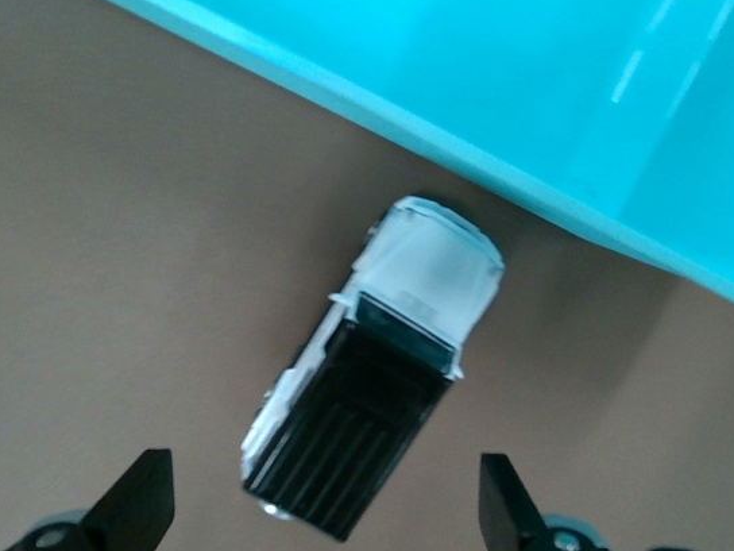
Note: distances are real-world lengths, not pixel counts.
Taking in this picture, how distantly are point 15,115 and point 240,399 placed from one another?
0.15 meters

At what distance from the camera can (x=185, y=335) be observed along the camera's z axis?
0.22m

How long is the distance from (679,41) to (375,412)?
7.55 inches

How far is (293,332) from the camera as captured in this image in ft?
0.73

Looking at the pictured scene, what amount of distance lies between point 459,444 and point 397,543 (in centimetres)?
5.6

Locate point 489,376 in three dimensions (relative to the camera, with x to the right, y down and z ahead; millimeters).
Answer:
(54, 44, 231)

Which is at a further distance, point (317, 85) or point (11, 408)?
point (11, 408)

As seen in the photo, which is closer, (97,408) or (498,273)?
(498,273)

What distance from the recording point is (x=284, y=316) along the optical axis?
0.22 m

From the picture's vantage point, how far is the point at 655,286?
22.8 cm

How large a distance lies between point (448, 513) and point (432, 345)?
102mm

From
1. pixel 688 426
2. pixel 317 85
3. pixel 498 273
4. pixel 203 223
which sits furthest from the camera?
pixel 688 426

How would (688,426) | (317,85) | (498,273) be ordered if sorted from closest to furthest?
(317,85)
(498,273)
(688,426)

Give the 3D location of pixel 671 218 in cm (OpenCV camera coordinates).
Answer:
(11.6, -2.2, 19.8)

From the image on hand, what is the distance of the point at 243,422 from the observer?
0.23 m

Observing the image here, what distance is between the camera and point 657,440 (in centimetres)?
23.9

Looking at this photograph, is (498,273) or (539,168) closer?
(498,273)

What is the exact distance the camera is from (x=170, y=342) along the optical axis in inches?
8.75

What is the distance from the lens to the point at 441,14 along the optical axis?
206 mm

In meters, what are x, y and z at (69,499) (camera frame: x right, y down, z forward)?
(-0.133, 0.100, 0.231)

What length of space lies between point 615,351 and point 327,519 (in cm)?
14.3

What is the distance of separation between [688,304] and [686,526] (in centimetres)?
10.7

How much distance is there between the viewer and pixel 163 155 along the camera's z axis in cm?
21.0
